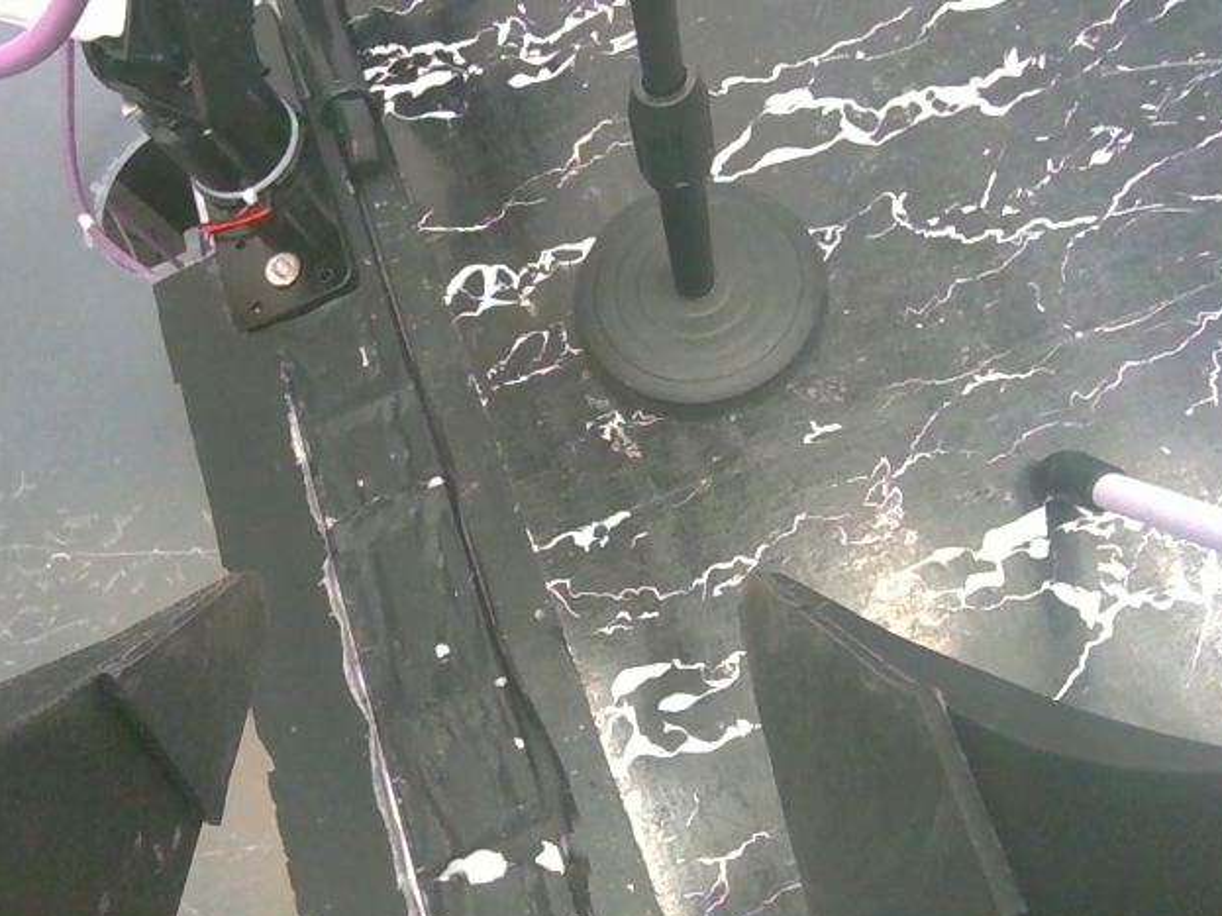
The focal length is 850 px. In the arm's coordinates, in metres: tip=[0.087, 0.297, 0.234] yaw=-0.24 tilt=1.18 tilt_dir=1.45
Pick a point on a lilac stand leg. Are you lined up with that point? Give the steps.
Lilac stand leg: pixel (1191, 520)
Going straight down, the gripper lands at: (629, 666)
Gap right in the image: about 0.186 m
Gap up in the image: about 0.035 m
Image right, in the arm's axes = (cos(yaw), sin(yaw)) = (cos(-0.24), sin(-0.24)) = (0.971, -0.238)
Image up, in the arm's axes = (-sin(yaw), cos(yaw)) = (0.238, 0.971)
Move = gap right * image right + gap up * image up = 0.186 * (0.971, -0.238) + 0.035 * (0.238, 0.971) = (0.189, -0.010) m
Target = tip + move = (0.087, 0.297) + (0.189, -0.010) = (0.276, 0.287) m
Distance to move = sqrt(0.189^2 + (-0.010)^2) = 0.189 m
Lined up (within 0.02 m)? 0.189 >= 0.02, so no
